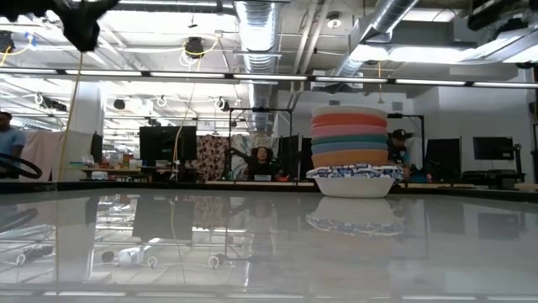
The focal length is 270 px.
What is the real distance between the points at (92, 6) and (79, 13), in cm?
2.2
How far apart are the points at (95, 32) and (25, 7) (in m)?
0.092
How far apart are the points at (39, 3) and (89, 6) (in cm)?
5.9
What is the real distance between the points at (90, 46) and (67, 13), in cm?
5.1
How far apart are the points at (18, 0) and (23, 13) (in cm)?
2.5
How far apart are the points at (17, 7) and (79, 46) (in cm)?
8.0
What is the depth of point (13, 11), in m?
0.377
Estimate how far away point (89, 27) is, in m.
0.411
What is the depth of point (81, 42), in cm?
42.6
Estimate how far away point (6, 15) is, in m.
0.380
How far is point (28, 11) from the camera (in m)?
0.381
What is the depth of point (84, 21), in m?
0.402
